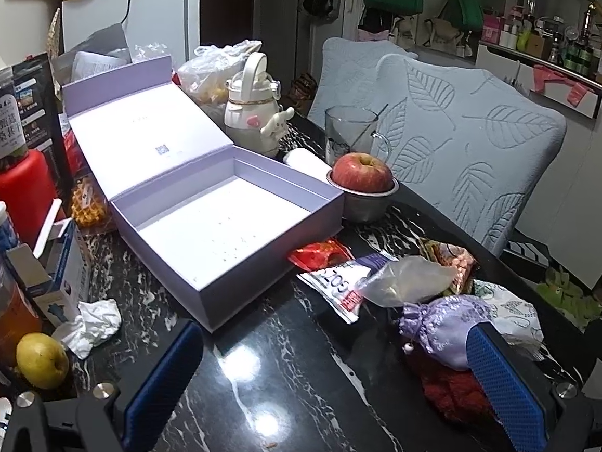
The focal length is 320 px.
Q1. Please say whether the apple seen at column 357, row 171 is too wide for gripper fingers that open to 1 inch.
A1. yes

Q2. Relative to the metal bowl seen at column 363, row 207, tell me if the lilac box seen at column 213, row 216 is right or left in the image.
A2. left

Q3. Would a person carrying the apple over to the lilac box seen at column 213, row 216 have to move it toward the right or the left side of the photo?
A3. left

